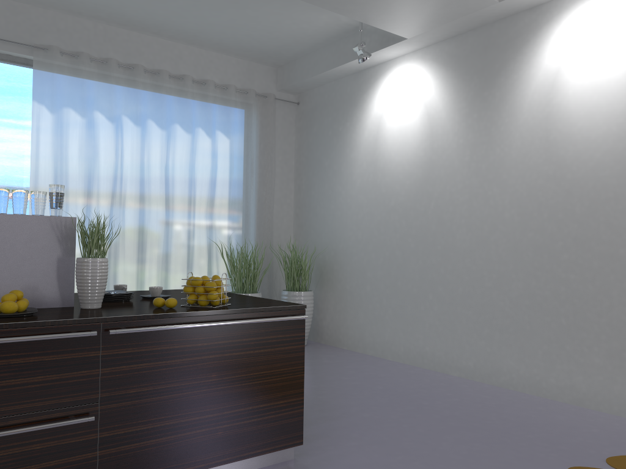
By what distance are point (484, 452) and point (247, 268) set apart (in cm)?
342

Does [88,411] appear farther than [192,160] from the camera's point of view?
No

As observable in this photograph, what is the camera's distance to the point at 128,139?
19.1 feet

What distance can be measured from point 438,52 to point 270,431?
402 cm

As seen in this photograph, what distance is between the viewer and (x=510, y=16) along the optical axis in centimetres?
468

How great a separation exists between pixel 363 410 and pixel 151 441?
73.0 inches

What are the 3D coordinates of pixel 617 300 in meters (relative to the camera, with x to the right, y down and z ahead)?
(2.20, 0.47, 3.91)

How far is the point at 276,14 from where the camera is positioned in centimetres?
544

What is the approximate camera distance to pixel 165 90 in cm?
603

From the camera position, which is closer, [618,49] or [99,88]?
[618,49]

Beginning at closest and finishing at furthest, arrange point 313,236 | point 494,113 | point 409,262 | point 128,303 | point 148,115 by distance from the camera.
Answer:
point 128,303 < point 494,113 < point 409,262 < point 148,115 < point 313,236

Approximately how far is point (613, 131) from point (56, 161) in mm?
4938

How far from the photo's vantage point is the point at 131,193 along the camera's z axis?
581 cm

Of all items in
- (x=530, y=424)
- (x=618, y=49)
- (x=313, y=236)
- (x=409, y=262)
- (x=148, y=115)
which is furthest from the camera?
(x=313, y=236)

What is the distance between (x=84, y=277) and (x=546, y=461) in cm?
264

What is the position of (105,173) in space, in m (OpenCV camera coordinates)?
(-2.17, -0.64, 5.67)

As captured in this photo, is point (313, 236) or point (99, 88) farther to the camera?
point (313, 236)

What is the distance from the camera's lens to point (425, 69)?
544cm

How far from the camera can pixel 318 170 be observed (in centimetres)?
678

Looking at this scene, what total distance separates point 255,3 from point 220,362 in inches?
150

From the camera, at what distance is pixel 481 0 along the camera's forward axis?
439 cm

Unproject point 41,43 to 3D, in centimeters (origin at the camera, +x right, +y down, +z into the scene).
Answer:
(-269, -189, 538)

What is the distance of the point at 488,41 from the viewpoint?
191 inches
